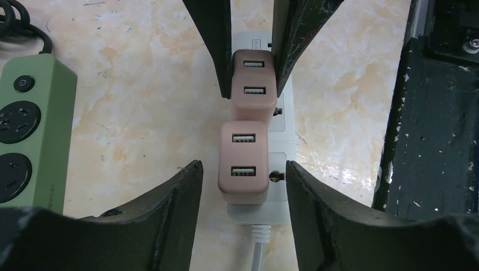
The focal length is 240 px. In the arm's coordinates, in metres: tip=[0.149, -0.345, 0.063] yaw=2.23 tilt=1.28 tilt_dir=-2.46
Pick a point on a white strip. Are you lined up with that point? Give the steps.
White strip: pixel (265, 213)
Where the gripper would land, going straight down: (243, 167)
Gap right in the picture ≈ 0.013 m
Gap up in the picture ≈ -0.025 m
Picture right, in the arm's axes = (cos(yaw), sin(yaw)) = (cos(2.23), sin(2.23)) = (-0.612, 0.790)
Picture up, in the arm's axes = (-sin(yaw), cos(yaw)) = (-0.790, -0.612)
Move = gap right × picture right + gap up × picture up = 0.013 × (-0.612, 0.790) + (-0.025) × (-0.790, -0.612) = (0.012, 0.026) m
Goal = tip + move = (0.149, -0.345) + (0.012, 0.026) = (0.161, -0.319) m
Length of the move = √(0.012² + 0.026²) = 0.029 m
Lined up (within 0.02 m)? 0.029 ≥ 0.02, so no
